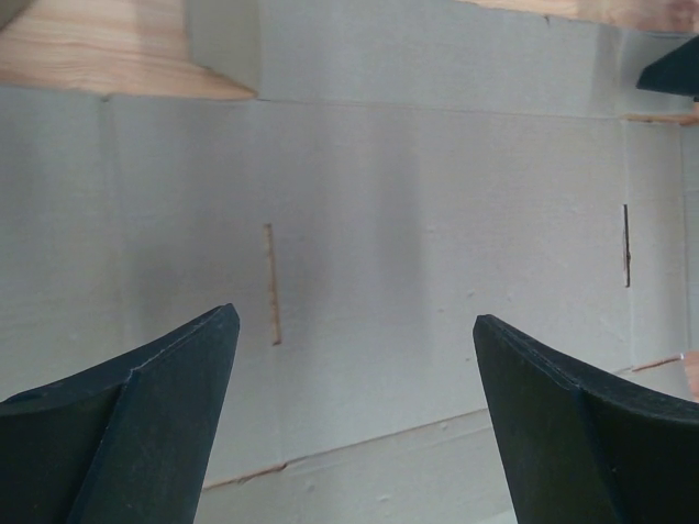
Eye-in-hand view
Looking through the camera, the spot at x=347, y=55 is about 22.6 centimetres away.
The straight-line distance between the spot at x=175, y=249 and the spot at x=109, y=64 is 8.5 centimetres.
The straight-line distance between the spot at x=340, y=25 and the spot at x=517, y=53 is 11.9 centimetres.
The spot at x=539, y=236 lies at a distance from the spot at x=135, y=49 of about 24.5 centimetres.
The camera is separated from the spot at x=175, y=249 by 19.6 centimetres.
